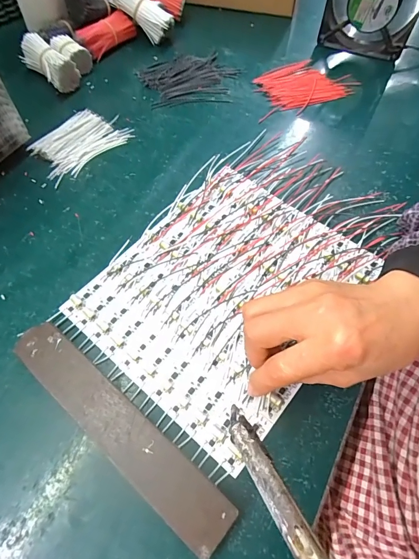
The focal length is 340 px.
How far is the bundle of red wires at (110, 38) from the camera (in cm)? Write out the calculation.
Edge pixels: (85, 47), (130, 18)
Real size ~ 7.8 cm
Apparent size = sqrt((130 - 85)**2 + (47 - 18)**2) = 54 px
Depth = focal length * real size / apparent size = 340 * 7.8 / 54 = 49.1 cm
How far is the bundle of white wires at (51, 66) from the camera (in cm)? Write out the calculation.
Edge pixels: (21, 41), (79, 87)
Real size ~ 9.7 cm
Apparent size = sqrt((79 - 21)**2 + (87 - 41)**2) = 74 px
Depth = focal length * real size / apparent size = 340 * 9.7 / 74 = 44.6 cm
